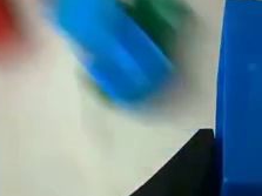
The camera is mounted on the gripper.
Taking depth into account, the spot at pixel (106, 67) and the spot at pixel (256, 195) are 123 mm apart.
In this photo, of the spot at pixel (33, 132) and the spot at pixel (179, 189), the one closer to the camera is the spot at pixel (179, 189).
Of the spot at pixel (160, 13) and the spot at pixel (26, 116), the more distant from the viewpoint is the spot at pixel (26, 116).
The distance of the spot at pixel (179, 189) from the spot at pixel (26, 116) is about 185 mm.
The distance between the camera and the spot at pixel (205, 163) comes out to 80 mm.
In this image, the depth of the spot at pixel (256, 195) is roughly 64 mm.
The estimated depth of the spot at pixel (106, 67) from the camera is 179 mm.
